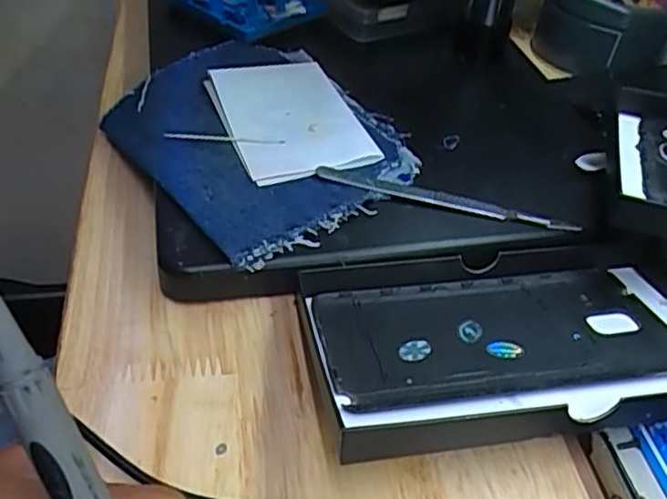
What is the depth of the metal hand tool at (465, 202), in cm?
32.5
